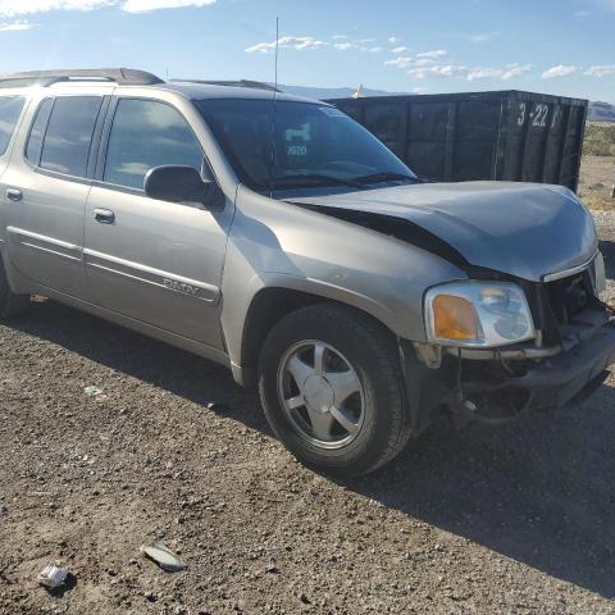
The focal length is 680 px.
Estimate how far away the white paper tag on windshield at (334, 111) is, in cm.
469.1
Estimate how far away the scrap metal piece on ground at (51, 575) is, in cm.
262.3
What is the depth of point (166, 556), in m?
2.769
